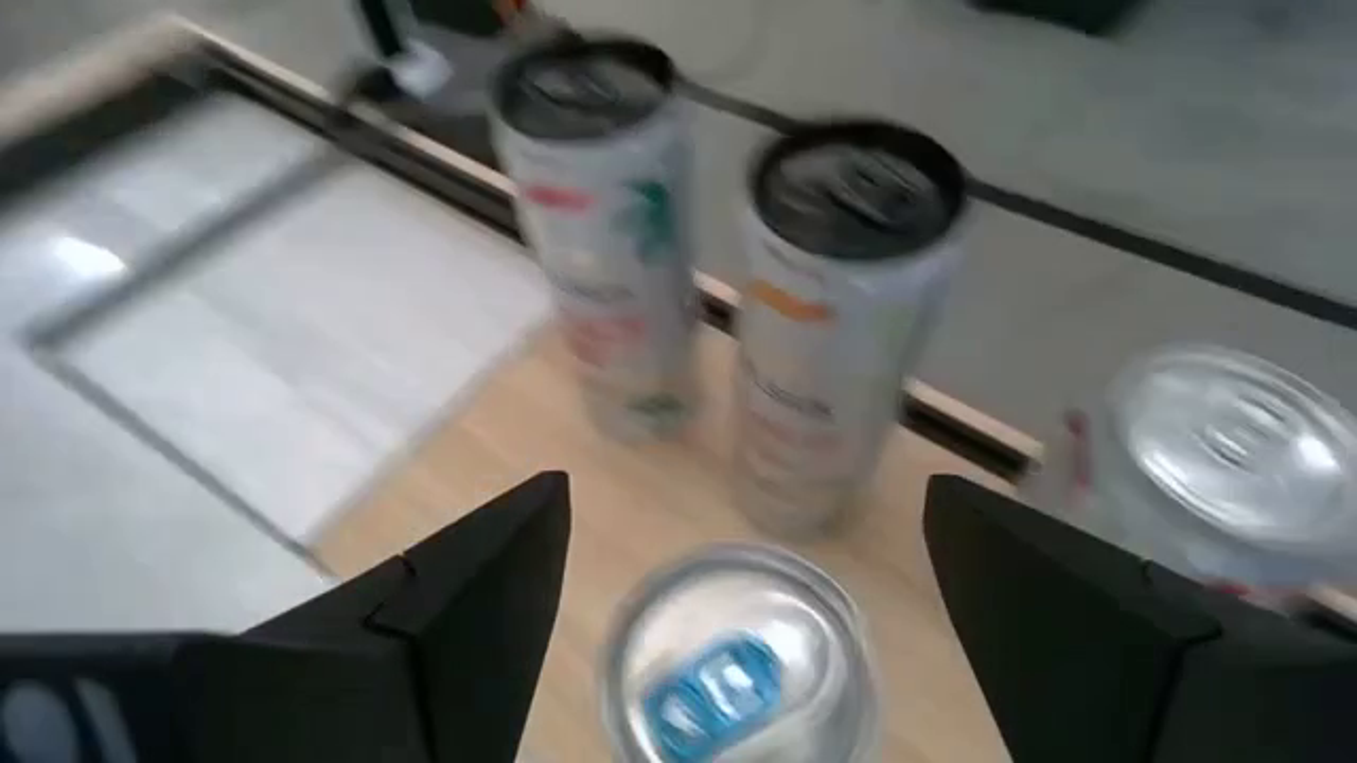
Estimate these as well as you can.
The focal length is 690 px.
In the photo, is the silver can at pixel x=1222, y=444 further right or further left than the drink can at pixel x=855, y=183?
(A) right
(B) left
(A) right
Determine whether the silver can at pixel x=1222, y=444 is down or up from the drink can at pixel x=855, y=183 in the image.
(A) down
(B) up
(A) down
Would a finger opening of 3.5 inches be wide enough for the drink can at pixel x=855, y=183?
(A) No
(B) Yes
(B) Yes
